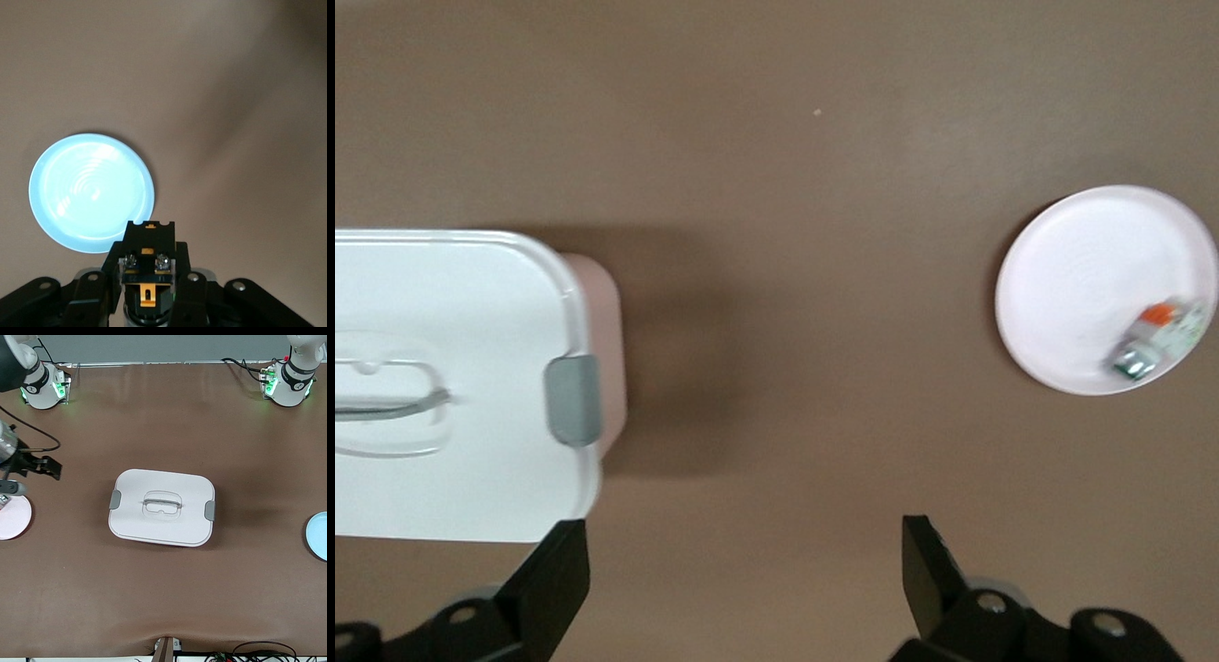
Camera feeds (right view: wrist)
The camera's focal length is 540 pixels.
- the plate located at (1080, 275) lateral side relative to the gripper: Right.
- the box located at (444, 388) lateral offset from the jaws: Left: 23.1 cm.
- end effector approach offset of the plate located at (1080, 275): 32.4 cm.
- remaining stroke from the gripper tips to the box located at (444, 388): 22.5 cm.
